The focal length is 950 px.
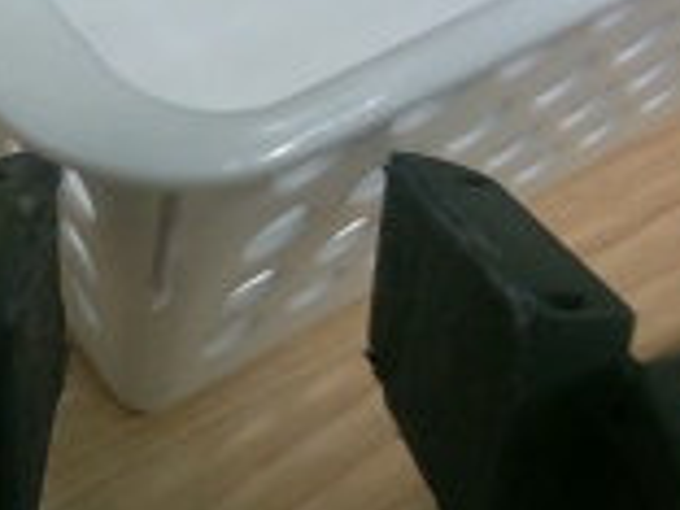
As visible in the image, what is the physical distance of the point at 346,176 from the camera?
102 mm

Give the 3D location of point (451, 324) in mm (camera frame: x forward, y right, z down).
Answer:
(88, 9, 6)

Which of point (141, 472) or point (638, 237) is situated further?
point (638, 237)

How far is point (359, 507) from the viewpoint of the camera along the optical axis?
14.6 centimetres

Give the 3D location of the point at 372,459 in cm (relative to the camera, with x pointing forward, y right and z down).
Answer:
(15.0, 0.4, 3.1)

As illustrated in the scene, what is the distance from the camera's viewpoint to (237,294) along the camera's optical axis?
113 mm

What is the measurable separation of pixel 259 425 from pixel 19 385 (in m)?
0.077

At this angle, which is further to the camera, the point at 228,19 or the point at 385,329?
the point at 228,19

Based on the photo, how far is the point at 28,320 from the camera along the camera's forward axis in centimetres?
7.6

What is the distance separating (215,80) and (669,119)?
0.292ft

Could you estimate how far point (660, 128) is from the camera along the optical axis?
0.654 ft

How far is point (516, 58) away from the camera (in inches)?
4.17

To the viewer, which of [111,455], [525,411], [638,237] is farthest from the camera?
[638,237]

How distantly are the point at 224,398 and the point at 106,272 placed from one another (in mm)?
54

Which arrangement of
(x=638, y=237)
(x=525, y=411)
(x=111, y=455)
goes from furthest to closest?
1. (x=638, y=237)
2. (x=111, y=455)
3. (x=525, y=411)

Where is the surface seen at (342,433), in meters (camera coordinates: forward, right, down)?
(0.151, 0.000, 0.027)

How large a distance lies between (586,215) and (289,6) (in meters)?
0.070

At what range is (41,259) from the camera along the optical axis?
0.268 feet

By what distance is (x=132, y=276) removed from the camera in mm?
98

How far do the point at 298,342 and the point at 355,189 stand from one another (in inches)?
2.14

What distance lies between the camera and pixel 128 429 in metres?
0.143

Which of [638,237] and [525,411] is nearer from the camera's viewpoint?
[525,411]

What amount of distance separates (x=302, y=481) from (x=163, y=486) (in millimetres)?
21
